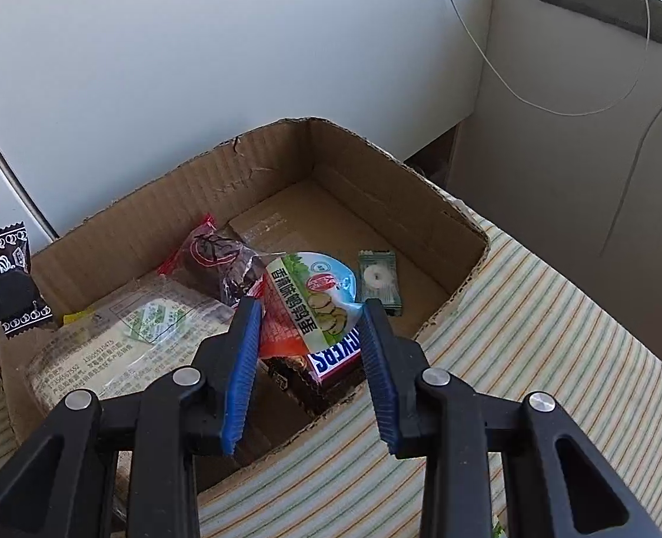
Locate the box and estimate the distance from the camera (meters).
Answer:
(422, 210), 0.211 meters

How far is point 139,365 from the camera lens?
0.137m

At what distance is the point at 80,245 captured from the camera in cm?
19.3

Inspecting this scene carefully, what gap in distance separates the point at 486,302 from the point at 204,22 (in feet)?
0.881

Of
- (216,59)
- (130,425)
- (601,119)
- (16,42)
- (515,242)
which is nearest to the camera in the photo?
(130,425)

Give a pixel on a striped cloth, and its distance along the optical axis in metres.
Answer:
[539,345], 0.204 metres

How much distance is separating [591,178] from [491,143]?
19.9 cm

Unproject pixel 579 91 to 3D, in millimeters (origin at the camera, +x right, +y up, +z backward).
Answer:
(367, 236, -385)

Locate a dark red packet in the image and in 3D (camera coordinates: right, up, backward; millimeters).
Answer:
(216, 257), at (-66, 6, -203)

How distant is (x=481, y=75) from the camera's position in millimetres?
506

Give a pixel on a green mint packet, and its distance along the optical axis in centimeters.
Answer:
(378,284), 22.3 centimeters

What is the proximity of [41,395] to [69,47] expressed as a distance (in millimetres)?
189

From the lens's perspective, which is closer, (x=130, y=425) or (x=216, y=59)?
(x=130, y=425)

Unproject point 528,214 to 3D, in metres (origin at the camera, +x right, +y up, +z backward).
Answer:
(0.364, 0.088, -0.591)

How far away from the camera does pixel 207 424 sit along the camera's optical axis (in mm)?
71

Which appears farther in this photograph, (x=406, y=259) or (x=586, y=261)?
(x=586, y=261)

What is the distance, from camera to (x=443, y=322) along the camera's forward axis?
219 millimetres

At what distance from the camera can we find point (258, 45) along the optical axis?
0.763 feet

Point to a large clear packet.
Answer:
[116, 345]

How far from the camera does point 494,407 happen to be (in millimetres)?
78

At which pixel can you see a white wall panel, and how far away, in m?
(186, 22), 0.182 m

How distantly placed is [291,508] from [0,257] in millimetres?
185

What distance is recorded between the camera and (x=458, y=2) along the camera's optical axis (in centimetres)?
34.9
